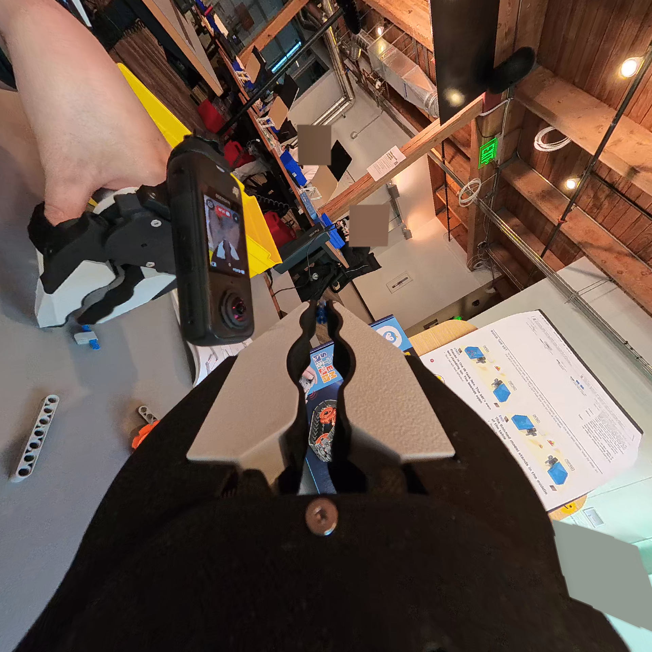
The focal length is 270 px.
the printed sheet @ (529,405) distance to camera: 45.8 cm.
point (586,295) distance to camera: 381.0 cm.
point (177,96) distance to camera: 346.8 cm.
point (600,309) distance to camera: 370.4 cm.
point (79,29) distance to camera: 15.6 cm.
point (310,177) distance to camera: 290.5 cm.
